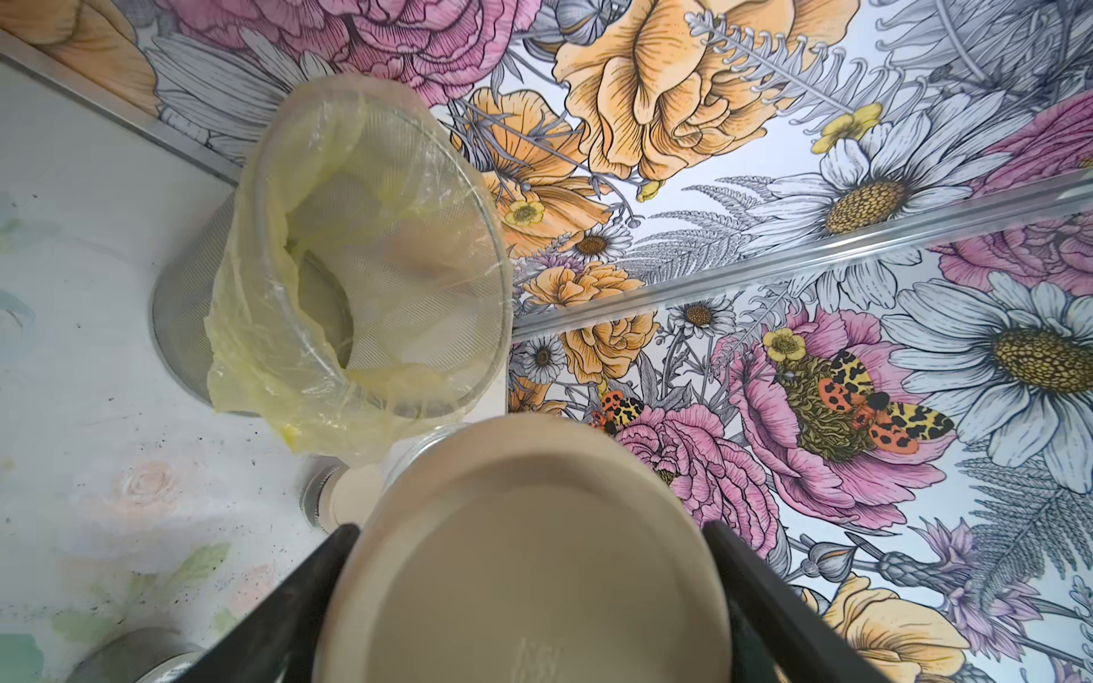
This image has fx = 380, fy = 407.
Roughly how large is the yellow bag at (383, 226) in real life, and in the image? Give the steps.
True span ≈ 32.2 cm
Edges: (327, 455), (416, 94)
Span in pixels = sqrt((416 - 327)^2 + (455 - 94)^2) = 372 px
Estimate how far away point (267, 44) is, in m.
0.363
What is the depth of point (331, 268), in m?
0.534
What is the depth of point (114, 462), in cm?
34.2
